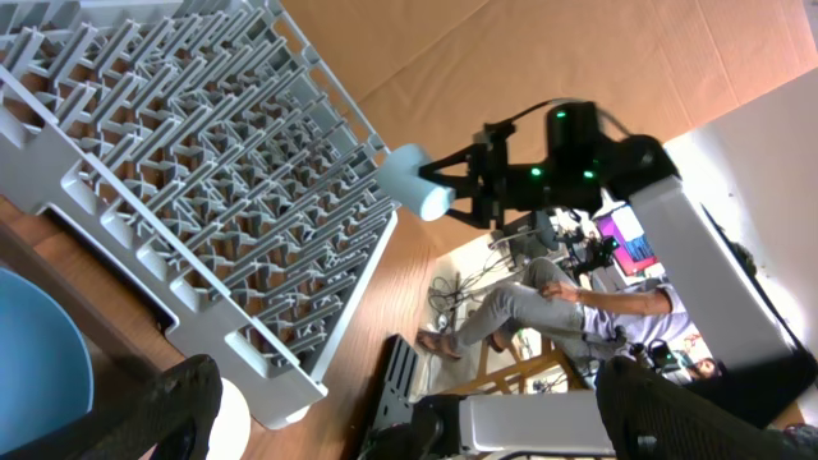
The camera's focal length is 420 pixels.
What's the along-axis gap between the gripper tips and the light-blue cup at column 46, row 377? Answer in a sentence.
Depth-wise, along the approach, the light-blue cup at column 46, row 377 lies in front of the fingers by 15.4 centimetres.

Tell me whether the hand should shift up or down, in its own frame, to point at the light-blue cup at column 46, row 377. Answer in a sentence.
To aim directly at the light-blue cup at column 46, row 377, the end effector must shift, in its own frame, down.

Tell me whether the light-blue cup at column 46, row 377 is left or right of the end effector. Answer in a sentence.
Measured against the claw, the light-blue cup at column 46, row 377 lies left.

